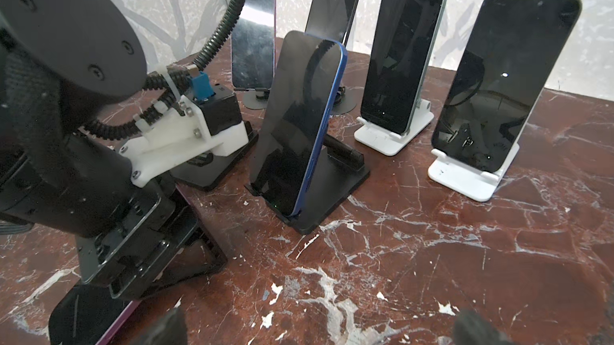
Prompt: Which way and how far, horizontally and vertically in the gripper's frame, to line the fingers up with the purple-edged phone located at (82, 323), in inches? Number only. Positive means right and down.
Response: [-7, 4]

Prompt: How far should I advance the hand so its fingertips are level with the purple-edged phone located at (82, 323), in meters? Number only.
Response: 0.08

